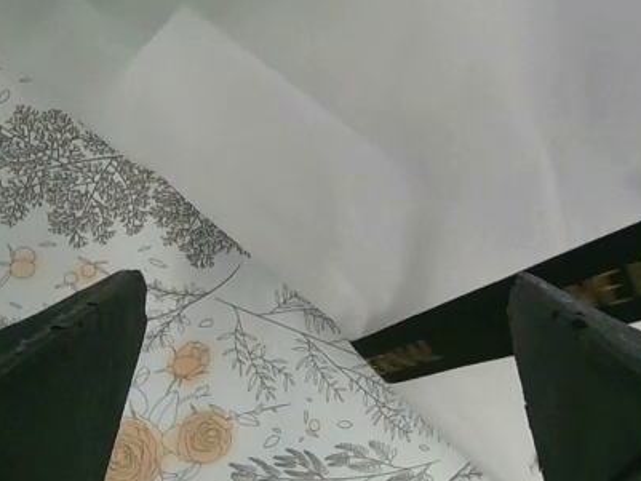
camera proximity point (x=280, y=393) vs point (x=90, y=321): point (x=90, y=321)
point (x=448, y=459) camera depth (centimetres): 34.8
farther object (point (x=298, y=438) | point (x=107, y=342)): point (x=298, y=438)
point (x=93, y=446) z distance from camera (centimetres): 12.0
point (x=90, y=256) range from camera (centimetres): 30.7
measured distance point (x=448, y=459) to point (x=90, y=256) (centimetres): 21.9
